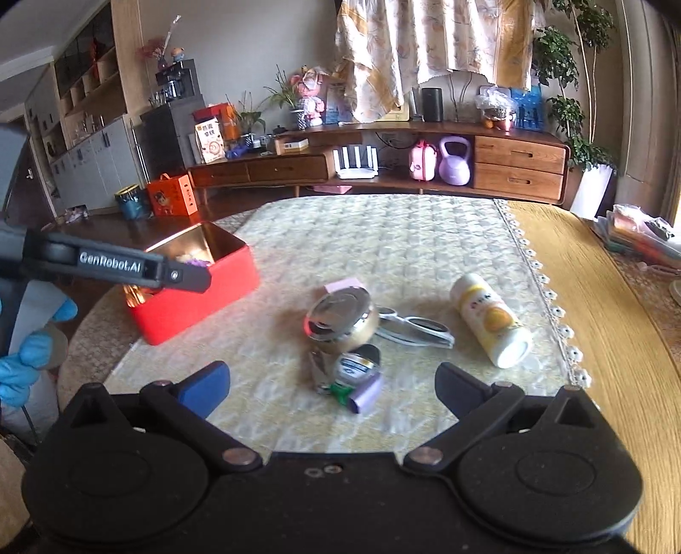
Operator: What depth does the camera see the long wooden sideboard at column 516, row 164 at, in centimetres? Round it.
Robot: Approx. 133 centimetres
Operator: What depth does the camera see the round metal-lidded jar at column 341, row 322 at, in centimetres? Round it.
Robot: Approx. 31 centimetres
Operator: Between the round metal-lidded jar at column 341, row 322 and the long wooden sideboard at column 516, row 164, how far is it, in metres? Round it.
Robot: Approx. 1.53 metres
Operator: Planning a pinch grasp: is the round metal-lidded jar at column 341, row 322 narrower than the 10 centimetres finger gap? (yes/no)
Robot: Yes
